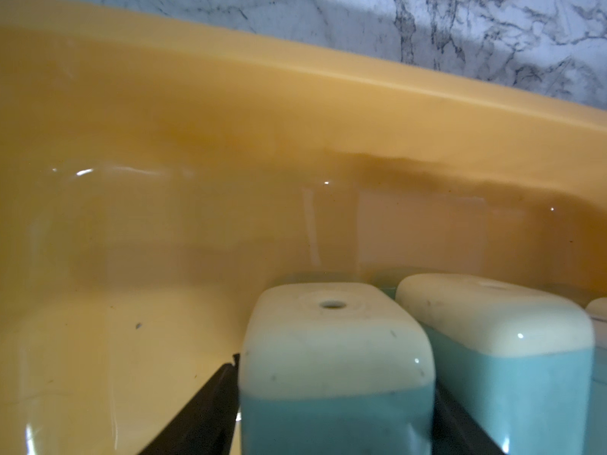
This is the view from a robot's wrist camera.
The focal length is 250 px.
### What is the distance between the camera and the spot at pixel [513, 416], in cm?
Roughly 7.2 cm.

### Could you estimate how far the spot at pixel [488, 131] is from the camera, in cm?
Roughly 10.0 cm.

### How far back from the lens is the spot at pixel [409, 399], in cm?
Roughly 6.2 cm.

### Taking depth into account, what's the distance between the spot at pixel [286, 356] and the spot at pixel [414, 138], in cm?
Roughly 9.7 cm.

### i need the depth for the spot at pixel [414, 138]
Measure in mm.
Roughly 109 mm.

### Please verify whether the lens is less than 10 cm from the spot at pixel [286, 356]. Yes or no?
Yes.

